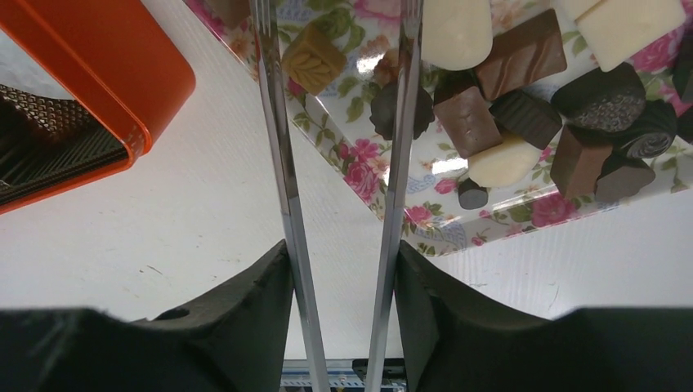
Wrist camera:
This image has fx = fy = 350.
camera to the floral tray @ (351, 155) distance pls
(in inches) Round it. 8
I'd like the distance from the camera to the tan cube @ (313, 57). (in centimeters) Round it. 15
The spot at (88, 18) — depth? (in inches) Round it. 5
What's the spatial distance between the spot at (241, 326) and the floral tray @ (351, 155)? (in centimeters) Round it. 14
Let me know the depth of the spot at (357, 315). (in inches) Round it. 14
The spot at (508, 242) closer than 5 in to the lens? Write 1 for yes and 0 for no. 0
